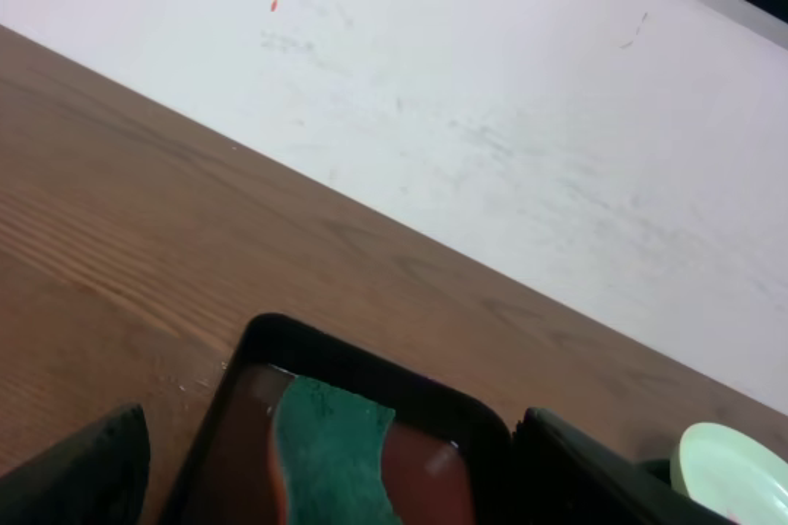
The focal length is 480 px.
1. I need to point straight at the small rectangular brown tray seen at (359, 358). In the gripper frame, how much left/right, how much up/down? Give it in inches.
right by 0.6 in, down by 4.3 in
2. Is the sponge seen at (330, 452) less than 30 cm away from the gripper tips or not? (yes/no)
yes
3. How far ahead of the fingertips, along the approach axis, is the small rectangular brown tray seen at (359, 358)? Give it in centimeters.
16.8 cm
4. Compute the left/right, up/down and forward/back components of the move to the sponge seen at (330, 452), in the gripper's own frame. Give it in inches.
left by 0.1 in, down by 5.1 in, forward by 4.4 in
